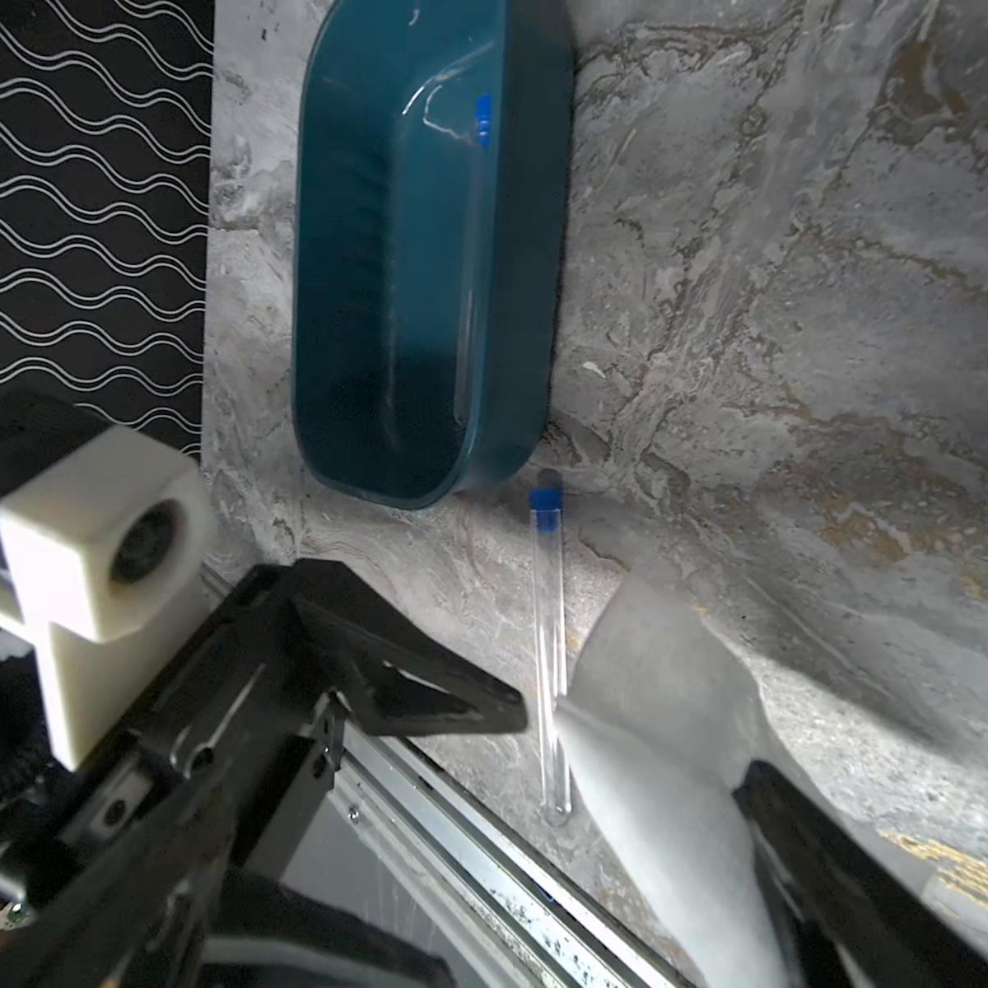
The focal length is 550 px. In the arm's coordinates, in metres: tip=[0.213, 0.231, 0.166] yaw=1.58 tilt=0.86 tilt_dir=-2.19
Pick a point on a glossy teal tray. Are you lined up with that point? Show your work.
Glossy teal tray: pixel (439, 84)
Where the gripper would land if lowered straight down: (581, 746)
Error right in the image ~ -0.182 m
Error up in the image ~ 0.270 m
Image right, in the arm's axes = (cos(yaw), sin(yaw)) = (cos(1.58), sin(1.58)) = (-0.009, 1.000)
Image up, in the arm's axes = (-sin(yaw), cos(yaw)) = (-1.000, -0.009)
Move = error right * image right + error up * image up = -0.182 * (-0.009, 1.000) + 0.270 * (-1.000, -0.009) = (-0.268, -0.184) m
New position = tip + move = (0.213, 0.231) + (-0.268, -0.184) = (-0.055, 0.047) m
Distance to move = sqrt((-0.268)**2 + (-0.184)**2) = 0.325 m
Lined up (within 0.02 m)? 0.325 >= 0.02, so no
